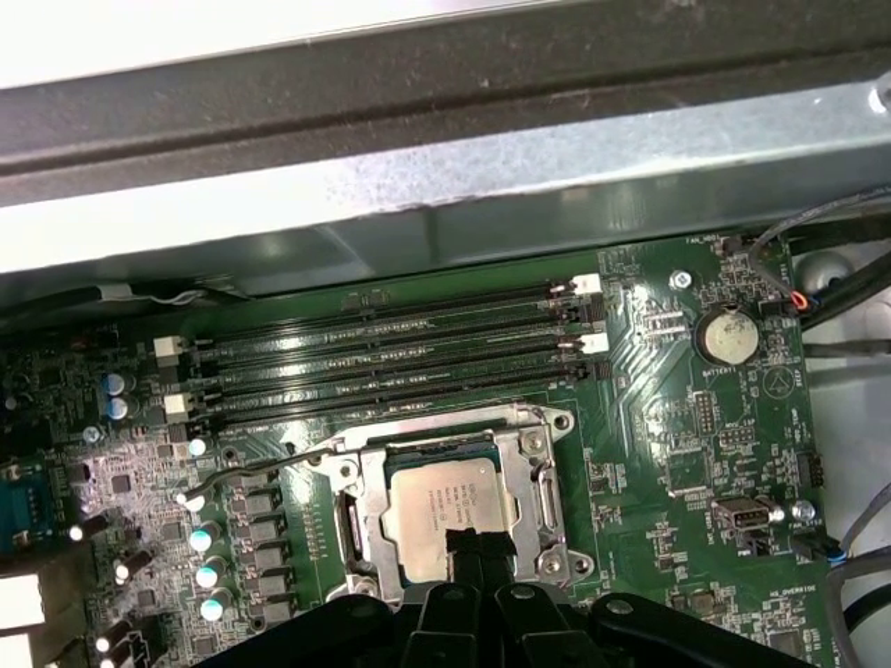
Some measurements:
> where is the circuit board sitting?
it's sitting inside a metal computer case.
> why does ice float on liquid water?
ice floats because water expands as it freezes, which makes it less dense than the liquid.
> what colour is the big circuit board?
the circuit board is green.
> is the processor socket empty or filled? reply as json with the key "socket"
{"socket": "filled"}
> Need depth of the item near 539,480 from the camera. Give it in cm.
20.3
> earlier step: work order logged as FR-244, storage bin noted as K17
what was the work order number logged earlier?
it was FR-244
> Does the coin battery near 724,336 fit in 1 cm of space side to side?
No
